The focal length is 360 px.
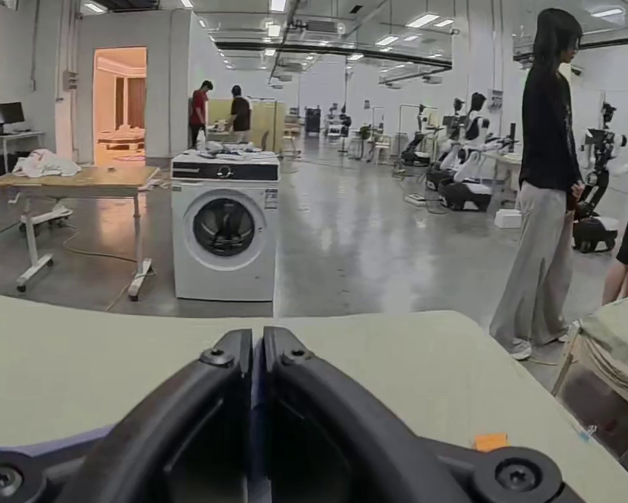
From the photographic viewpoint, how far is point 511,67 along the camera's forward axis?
5.787 m

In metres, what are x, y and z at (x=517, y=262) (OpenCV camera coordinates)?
(0.928, 0.089, 1.494)

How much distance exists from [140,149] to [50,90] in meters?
2.129

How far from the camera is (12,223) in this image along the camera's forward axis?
276.8cm

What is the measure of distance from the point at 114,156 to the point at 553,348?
7.250 m

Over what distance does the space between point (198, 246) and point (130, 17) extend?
5945 mm

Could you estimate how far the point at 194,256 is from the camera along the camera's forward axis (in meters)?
1.959

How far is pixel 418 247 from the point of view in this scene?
3.344m

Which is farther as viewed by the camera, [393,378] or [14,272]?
[14,272]

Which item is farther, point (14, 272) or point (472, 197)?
point (472, 197)

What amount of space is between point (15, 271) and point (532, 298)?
3.189m

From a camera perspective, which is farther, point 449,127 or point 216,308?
point 449,127

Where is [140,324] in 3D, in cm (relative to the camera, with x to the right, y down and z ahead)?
(-44.3, 20.8, 86.1)

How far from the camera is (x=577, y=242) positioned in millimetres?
3194

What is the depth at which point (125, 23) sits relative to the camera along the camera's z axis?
5098mm

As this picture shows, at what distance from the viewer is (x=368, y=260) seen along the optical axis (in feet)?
9.839

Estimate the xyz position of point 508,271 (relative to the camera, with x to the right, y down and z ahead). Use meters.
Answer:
(1.661, 0.229, 2.832)

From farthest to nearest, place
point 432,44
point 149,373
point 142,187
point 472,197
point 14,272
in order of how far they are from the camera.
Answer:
point 432,44 → point 472,197 → point 14,272 → point 142,187 → point 149,373

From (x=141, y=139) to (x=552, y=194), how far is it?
676.3 cm

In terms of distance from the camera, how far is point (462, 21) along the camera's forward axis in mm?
5626

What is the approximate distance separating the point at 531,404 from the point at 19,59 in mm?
7593

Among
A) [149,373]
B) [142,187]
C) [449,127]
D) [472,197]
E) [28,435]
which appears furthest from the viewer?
[449,127]

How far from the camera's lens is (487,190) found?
14.568 ft
